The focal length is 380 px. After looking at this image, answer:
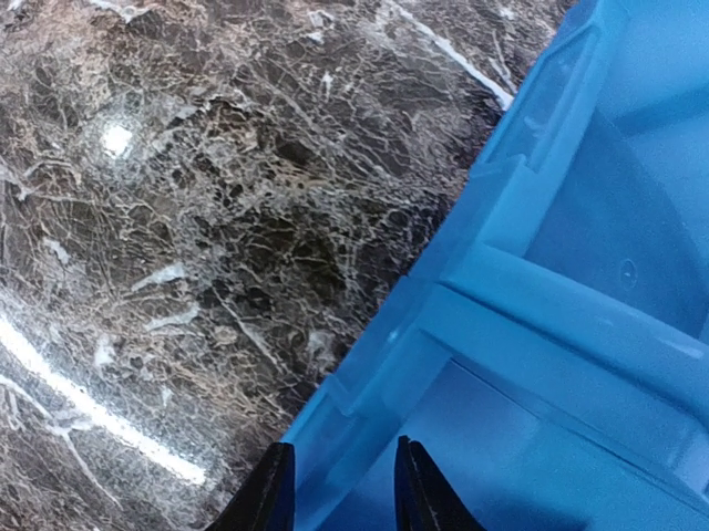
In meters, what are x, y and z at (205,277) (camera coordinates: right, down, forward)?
(-0.052, 0.004, 0.135)

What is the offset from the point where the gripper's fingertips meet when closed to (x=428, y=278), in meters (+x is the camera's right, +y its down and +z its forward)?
(0.022, -0.049, 0.004)

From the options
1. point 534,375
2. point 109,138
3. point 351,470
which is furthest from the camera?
point 109,138

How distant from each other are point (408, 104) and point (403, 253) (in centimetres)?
6.2

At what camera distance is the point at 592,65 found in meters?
0.097

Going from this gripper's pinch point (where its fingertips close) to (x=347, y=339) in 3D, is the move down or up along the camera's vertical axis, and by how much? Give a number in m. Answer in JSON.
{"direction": "up", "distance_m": 0.024}

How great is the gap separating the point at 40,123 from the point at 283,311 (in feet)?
0.441

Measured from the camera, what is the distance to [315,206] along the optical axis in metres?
0.141

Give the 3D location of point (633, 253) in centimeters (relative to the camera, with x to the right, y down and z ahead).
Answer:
(15.2, -0.7, 16.0)

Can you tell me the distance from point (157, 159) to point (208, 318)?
6.4 cm

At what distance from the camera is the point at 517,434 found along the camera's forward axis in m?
0.147

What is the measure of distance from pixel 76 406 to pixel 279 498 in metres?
0.114

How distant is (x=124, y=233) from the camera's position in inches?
5.07

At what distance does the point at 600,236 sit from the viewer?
15.5cm

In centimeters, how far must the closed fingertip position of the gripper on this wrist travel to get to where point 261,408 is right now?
5.8

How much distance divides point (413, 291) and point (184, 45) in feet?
0.430

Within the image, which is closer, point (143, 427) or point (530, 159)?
point (530, 159)

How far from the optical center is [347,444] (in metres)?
0.089

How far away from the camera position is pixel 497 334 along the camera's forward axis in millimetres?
78

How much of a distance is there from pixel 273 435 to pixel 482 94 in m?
0.172

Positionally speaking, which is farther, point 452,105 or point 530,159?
point 452,105

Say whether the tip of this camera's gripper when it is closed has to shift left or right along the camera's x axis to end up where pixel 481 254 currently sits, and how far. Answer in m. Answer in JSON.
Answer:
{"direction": "right", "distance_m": 0.032}

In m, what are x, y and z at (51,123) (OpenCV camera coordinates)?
(-0.124, -0.061, 0.120)

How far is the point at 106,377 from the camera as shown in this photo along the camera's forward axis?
13.0 centimetres

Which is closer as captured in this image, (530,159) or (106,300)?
(530,159)

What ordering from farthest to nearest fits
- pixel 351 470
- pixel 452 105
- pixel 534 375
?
1. pixel 452 105
2. pixel 351 470
3. pixel 534 375

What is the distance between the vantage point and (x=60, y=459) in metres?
0.126
